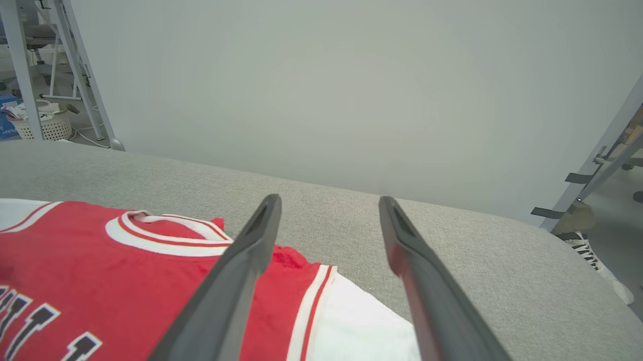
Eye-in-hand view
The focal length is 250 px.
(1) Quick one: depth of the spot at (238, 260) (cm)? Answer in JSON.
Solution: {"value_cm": 7.7}
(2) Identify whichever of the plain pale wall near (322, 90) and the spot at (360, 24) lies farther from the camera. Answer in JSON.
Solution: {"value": "plain pale wall near (322, 90)"}
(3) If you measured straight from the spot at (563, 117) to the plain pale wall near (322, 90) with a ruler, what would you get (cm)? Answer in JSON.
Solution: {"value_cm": 46.0}
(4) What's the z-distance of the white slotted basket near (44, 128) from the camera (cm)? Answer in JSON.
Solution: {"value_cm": 112.6}
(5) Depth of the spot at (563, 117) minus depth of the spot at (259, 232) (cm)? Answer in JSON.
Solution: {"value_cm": 35.5}
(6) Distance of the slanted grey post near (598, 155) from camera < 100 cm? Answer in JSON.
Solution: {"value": true}
